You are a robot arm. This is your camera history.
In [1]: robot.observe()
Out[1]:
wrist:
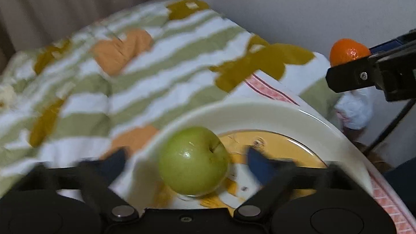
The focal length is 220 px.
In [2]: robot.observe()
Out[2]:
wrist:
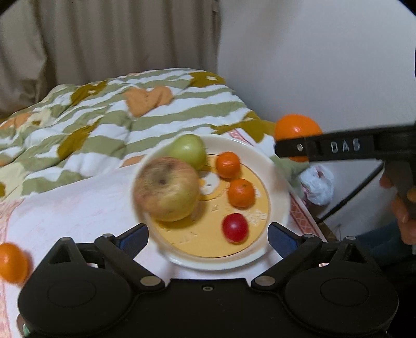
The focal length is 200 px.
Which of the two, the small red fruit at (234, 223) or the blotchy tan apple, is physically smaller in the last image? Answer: The small red fruit
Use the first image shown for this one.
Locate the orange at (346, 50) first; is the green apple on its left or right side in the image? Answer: Left
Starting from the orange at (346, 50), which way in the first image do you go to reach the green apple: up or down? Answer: Down
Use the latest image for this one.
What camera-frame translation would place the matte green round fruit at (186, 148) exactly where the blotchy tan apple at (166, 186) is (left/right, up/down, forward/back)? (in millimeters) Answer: 14 mm left / 48 mm down / 58 mm back
